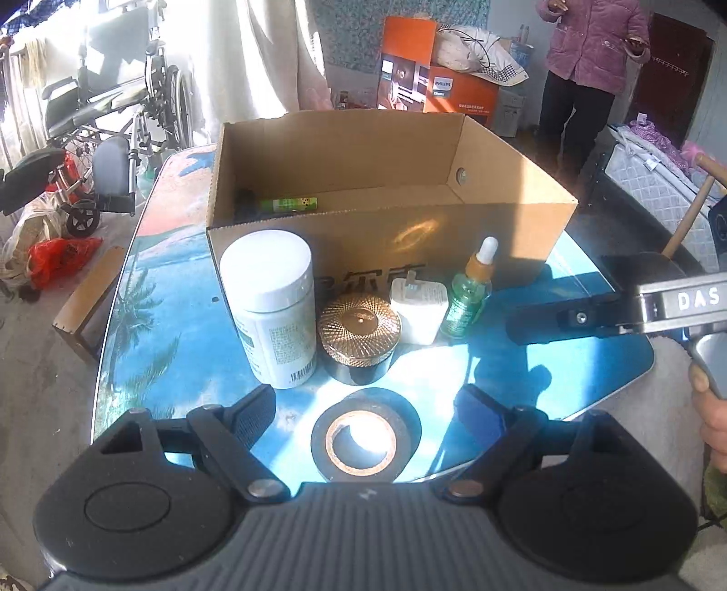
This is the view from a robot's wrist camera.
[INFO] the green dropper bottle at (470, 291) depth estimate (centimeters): 25.3
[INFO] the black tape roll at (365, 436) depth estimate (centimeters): 22.2
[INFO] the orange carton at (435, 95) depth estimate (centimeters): 123.5
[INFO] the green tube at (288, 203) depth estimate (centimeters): 37.7
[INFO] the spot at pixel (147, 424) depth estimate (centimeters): 7.7
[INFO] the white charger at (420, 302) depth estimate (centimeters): 25.1
